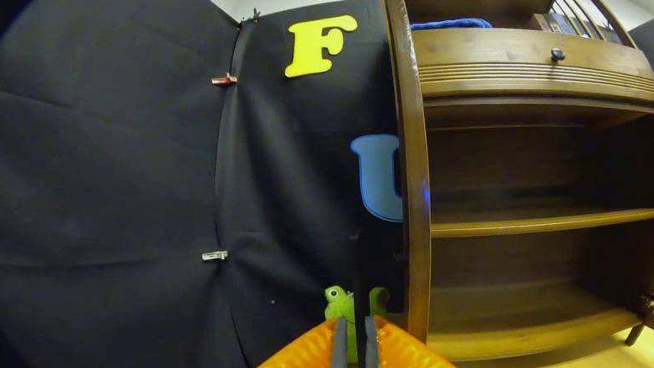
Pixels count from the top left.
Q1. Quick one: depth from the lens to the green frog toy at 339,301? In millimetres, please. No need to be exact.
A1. 524

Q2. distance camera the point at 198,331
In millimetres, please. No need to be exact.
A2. 701

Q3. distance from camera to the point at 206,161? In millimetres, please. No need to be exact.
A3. 874

